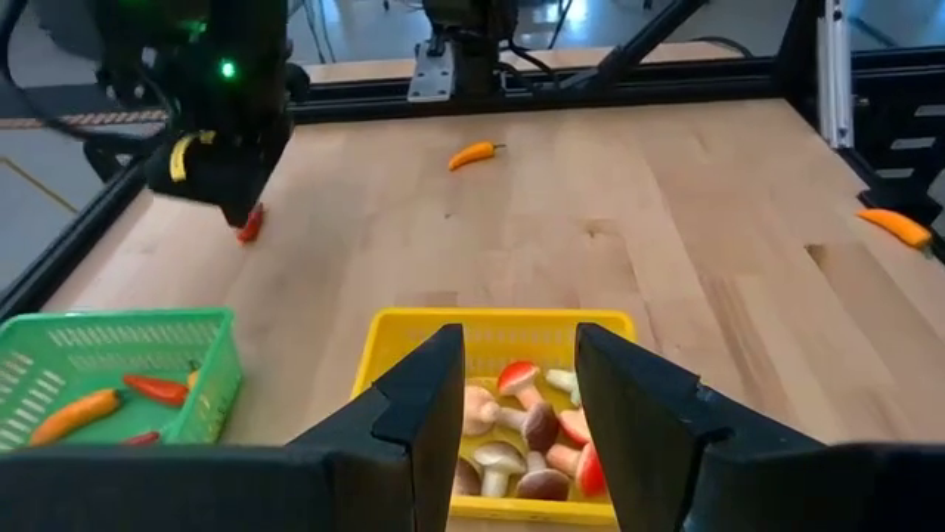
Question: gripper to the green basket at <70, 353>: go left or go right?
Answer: left

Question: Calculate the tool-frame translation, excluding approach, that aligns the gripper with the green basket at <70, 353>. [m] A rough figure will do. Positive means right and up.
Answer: -0.29, -0.11

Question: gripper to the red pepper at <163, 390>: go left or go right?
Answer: left

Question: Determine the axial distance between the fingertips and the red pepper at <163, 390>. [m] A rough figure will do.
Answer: 0.17

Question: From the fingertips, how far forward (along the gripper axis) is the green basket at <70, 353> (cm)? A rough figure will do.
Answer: 19

